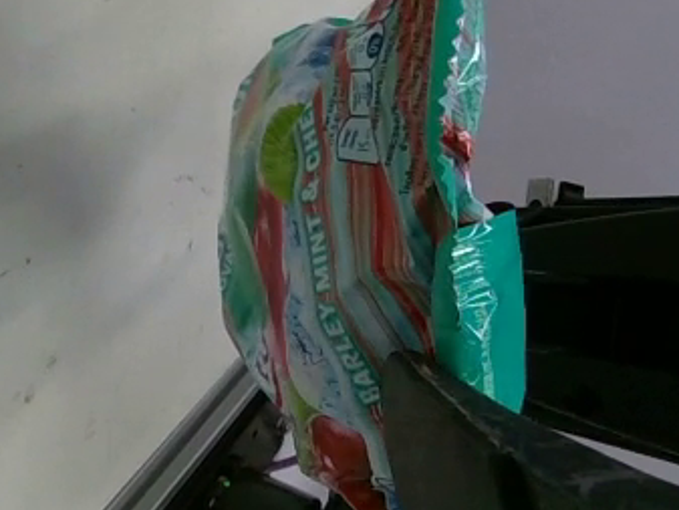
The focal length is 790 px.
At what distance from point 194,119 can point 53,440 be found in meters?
0.15

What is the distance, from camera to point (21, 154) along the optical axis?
240mm

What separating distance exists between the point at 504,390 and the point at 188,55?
8.91 inches

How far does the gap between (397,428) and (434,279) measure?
27 millimetres

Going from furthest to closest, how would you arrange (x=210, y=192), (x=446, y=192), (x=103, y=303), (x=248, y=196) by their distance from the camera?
(x=210, y=192)
(x=103, y=303)
(x=248, y=196)
(x=446, y=192)

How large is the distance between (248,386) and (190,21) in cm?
24.8

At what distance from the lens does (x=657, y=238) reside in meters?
0.21

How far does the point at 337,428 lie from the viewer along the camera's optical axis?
162 mm

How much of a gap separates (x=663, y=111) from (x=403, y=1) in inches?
18.13

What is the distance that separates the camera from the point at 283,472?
581mm

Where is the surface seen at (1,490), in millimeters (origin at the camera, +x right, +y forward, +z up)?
(-127, 279, -89)

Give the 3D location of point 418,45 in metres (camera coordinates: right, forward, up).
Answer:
(0.012, 0.134, 0.034)

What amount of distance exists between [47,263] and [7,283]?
0.02 meters

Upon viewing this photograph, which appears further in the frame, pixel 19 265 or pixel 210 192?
pixel 210 192

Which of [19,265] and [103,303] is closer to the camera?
[19,265]

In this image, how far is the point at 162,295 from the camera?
357 mm

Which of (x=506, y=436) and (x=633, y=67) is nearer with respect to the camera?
(x=506, y=436)

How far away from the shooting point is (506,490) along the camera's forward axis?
0.298 feet

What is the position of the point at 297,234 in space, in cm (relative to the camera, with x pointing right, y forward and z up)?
(-0.9, 16.6, 0.4)

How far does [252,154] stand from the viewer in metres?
0.18

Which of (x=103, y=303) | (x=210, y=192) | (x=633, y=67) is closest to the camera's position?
(x=103, y=303)

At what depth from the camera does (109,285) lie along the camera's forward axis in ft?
1.02

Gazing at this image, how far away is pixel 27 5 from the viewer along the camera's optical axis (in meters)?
0.23
